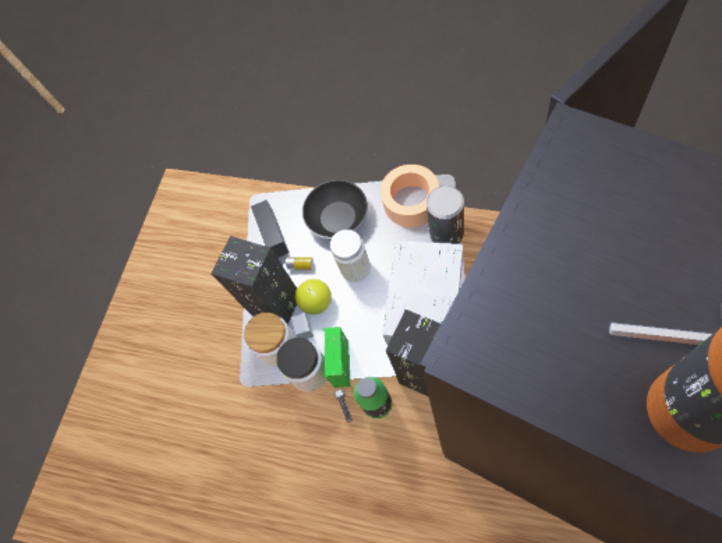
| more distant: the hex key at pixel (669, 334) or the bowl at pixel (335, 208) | the bowl |
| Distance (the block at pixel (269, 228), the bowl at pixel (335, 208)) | 139 mm |
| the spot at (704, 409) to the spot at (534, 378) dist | 126 mm |
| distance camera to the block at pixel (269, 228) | 1135 mm |
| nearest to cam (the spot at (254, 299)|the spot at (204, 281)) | the spot at (254, 299) |
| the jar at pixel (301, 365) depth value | 957 mm |
